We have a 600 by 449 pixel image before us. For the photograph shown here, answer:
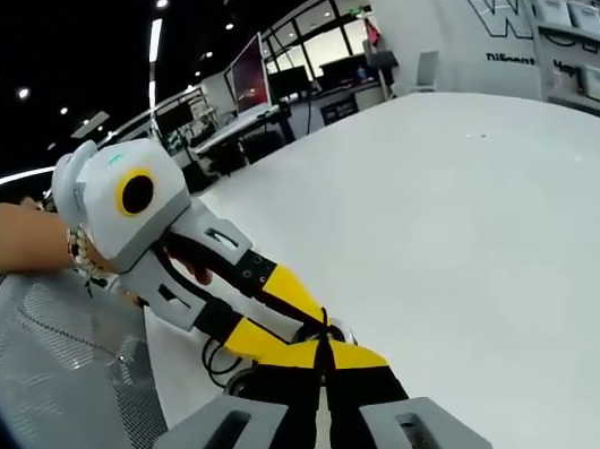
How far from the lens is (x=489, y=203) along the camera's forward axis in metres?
0.195

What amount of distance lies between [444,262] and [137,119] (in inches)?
235.12

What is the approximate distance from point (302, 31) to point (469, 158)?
4.328 metres

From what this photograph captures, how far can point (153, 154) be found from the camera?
0.122m

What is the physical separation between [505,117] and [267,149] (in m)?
2.255

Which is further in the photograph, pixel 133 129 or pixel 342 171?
pixel 133 129

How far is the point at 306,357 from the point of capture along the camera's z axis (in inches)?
3.32

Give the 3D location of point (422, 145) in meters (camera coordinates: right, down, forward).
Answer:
(0.216, -0.142, 0.369)

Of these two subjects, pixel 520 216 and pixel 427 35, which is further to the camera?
pixel 427 35

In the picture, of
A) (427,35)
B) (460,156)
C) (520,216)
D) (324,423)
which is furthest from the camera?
(427,35)

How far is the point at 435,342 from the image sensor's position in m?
0.120

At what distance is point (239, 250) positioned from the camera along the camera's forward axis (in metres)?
0.153

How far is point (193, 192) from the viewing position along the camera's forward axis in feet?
11.422

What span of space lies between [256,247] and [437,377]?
0.757 feet

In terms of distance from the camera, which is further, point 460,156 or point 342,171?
point 342,171

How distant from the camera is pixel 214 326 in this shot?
0.399ft

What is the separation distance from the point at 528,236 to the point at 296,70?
2868mm

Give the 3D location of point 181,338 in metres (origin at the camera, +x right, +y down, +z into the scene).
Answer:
(-0.119, 0.111, 0.196)

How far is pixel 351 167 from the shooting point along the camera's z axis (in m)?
0.376

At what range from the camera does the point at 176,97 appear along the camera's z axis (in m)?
4.281

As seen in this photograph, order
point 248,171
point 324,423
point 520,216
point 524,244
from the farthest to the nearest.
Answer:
1. point 248,171
2. point 520,216
3. point 524,244
4. point 324,423

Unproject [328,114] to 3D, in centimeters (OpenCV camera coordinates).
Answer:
(24.5, -99.7, 200.4)

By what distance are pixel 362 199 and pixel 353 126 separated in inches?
16.99
